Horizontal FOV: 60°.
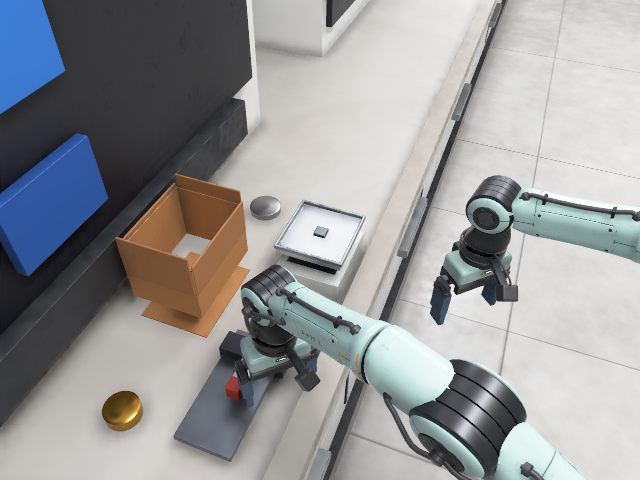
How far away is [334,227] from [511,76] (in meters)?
2.88

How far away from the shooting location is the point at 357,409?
1.78 m

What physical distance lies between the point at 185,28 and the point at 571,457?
166.1 cm

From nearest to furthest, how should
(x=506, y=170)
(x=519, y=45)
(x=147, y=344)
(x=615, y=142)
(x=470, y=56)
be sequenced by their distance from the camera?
1. (x=147, y=344)
2. (x=470, y=56)
3. (x=506, y=170)
4. (x=615, y=142)
5. (x=519, y=45)

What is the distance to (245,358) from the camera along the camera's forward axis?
0.80m

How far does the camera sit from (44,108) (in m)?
0.74

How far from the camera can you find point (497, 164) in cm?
282.7

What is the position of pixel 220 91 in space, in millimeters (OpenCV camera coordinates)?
(-213, -319, 1180)

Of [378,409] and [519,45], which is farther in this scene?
[519,45]

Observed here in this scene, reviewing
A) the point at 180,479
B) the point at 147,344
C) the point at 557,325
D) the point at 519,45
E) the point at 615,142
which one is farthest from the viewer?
the point at 519,45

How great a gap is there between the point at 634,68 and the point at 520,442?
3836mm

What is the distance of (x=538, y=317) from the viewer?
6.977ft

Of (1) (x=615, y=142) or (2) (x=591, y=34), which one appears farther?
(2) (x=591, y=34)

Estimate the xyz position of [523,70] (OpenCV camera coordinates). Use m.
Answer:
(1.315, -1.095, 3.553)

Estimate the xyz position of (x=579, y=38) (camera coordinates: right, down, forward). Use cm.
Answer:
(184.2, -143.0, 390.3)

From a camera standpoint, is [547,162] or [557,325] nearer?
[557,325]

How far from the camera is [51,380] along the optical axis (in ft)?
3.08

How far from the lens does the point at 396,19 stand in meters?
2.02

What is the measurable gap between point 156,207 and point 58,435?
1.324 ft

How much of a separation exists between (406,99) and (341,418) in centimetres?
97.7

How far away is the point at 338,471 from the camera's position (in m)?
1.69

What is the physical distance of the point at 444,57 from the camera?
1806 millimetres

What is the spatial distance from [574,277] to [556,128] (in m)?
1.15
